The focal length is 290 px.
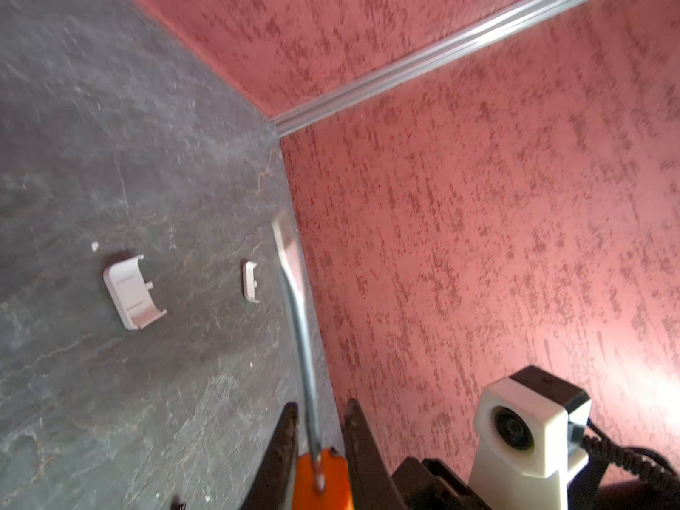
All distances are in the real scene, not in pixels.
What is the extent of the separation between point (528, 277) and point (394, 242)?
271 mm

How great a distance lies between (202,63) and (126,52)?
0.156 m

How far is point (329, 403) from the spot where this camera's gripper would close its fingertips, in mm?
573

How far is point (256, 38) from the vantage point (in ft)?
1.510

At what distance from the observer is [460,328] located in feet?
2.094

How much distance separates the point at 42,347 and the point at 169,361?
0.103 metres

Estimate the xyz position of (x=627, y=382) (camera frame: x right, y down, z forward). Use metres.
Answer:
(0.528, 0.220, 0.569)

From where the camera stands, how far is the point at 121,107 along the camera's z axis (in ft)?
0.903

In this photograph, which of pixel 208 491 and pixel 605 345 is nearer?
pixel 208 491

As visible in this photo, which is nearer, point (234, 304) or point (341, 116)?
point (234, 304)

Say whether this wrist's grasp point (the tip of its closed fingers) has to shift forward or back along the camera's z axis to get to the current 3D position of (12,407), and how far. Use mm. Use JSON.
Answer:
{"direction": "forward", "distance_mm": 64}

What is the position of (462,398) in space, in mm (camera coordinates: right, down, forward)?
(260, 290, 640)

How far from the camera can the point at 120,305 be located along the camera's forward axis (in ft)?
0.739

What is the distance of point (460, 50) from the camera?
61.5cm

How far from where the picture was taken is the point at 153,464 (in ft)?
0.758

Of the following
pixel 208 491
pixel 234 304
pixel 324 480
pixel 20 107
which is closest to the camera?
pixel 324 480

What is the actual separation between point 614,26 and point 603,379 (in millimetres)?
613

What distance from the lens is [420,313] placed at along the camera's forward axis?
25.86 inches

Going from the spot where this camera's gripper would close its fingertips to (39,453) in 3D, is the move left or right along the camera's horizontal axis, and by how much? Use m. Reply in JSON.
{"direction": "left", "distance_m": 0.180}

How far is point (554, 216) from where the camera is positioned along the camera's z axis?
1.940ft

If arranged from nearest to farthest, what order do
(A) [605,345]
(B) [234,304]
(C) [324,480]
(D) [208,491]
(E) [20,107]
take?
(C) [324,480]
(E) [20,107]
(D) [208,491]
(B) [234,304]
(A) [605,345]

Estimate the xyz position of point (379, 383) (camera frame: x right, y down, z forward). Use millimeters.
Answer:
(89, 282, 683)

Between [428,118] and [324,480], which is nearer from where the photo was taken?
[324,480]

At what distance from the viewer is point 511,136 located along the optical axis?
0.606 m

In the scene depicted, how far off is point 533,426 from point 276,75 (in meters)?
0.622

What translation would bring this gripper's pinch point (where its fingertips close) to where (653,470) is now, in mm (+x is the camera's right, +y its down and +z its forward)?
(172, 56, 70)

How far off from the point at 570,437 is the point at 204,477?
30.4 cm
